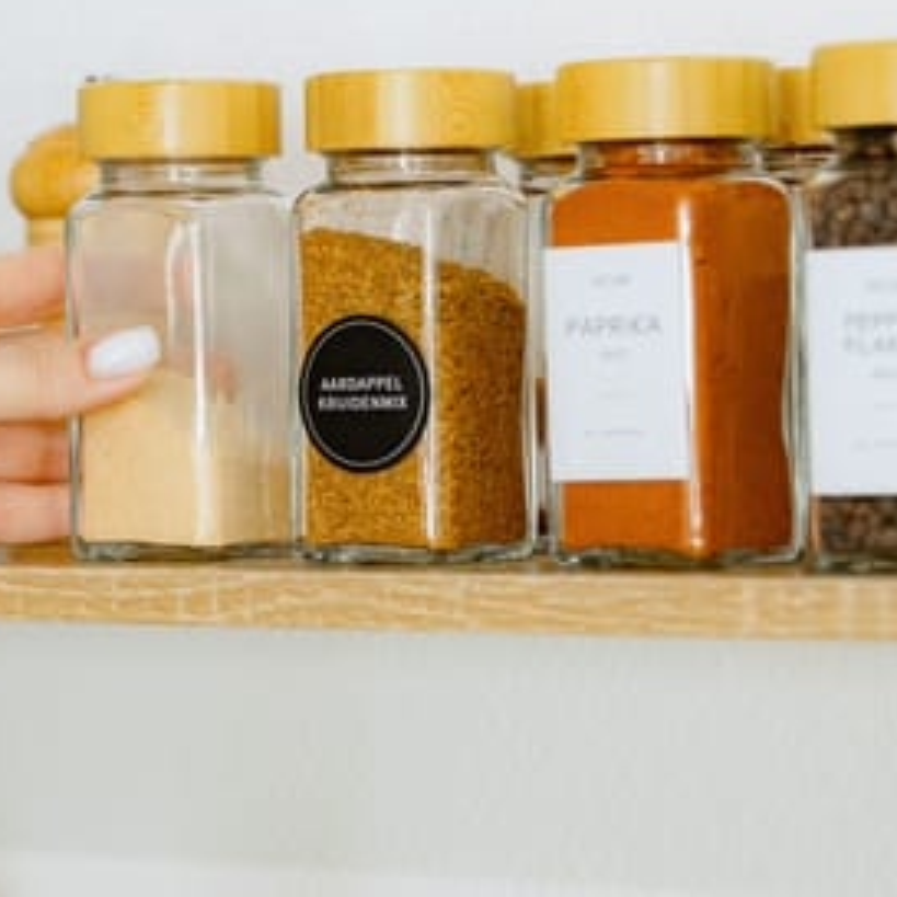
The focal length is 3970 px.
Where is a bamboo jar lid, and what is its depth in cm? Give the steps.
Location: (409, 110)
Edge pixels: (307, 113), (514, 110)
Apparent size = √((514 - 307)² + (113 - 110)²) = 207 px
True size ≈ 4.3 cm
Depth = focal length × true size / apparent size = 3970 × 4.3 / 207 = 82.5 cm
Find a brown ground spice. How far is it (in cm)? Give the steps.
Location: (461, 402)
Edge pixels: (399, 244), (451, 550)
Apparent size = √((451 - 399)² + (550 - 244)²) = 310 px
True size ≈ 6.5 cm
Depth = focal length × true size / apparent size = 3970 × 6.5 / 310 = 83.2 cm
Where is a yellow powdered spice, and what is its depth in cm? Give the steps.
Location: (182, 471)
Edge pixels: (80, 458), (287, 484)
Apparent size = √((287 - 80)² + (484 - 458)²) = 209 px
True size ≈ 4.5 cm
Depth = focal length × true size / apparent size = 3970 × 4.5 / 209 = 85.5 cm
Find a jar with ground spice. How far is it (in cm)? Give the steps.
Location: (668, 317)
Edge pixels: (662, 60), (675, 560)
Apparent size = √((675 - 662)² + (560 - 60)²) = 500 px
True size ≈ 10.1 cm
Depth = focal length × true size / apparent size = 3970 × 10.1 / 500 = 80.2 cm
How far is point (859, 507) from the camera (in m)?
0.783
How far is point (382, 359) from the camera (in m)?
0.827
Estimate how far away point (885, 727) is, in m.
0.921
